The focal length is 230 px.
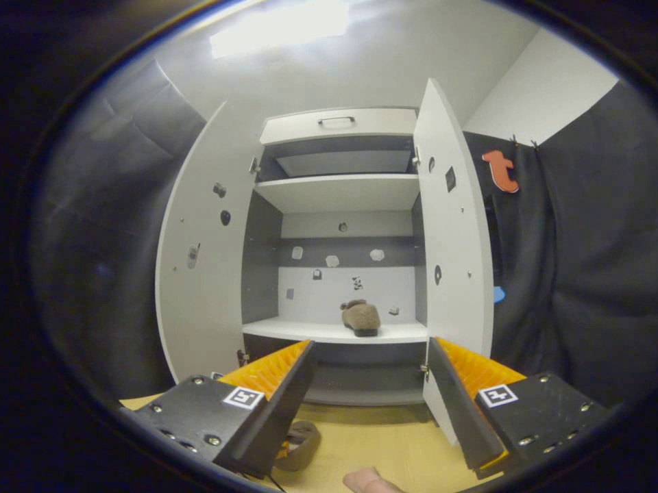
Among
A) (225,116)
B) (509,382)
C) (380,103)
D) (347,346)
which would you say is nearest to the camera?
(509,382)

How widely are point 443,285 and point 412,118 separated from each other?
0.603 meters

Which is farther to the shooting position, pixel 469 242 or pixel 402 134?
pixel 402 134

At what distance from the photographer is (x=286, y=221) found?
2.769 ft

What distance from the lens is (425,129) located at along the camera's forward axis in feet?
1.305

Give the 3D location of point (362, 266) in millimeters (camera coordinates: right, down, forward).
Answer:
(115, 78, 758)

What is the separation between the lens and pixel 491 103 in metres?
1.120

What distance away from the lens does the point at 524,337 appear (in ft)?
2.022

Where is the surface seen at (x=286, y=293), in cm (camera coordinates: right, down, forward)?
(-16.3, 19.3, 78.6)

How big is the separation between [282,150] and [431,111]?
493mm

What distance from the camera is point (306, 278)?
78.5cm

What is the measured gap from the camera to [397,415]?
43.1cm

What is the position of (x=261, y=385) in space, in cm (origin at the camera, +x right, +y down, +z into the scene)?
(-3.9, 7.8, 8.6)

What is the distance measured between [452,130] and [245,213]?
51.9cm

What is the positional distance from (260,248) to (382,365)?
59.9 centimetres

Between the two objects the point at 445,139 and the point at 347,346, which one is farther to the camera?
the point at 347,346

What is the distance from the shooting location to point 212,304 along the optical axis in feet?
1.327

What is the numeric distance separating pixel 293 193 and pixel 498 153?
40.57 inches

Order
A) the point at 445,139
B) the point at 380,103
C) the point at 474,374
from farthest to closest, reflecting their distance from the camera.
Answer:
the point at 380,103 → the point at 445,139 → the point at 474,374

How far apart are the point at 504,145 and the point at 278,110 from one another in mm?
1969

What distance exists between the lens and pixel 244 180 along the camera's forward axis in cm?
53.7

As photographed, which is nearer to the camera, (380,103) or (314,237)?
(314,237)

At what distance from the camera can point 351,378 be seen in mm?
548
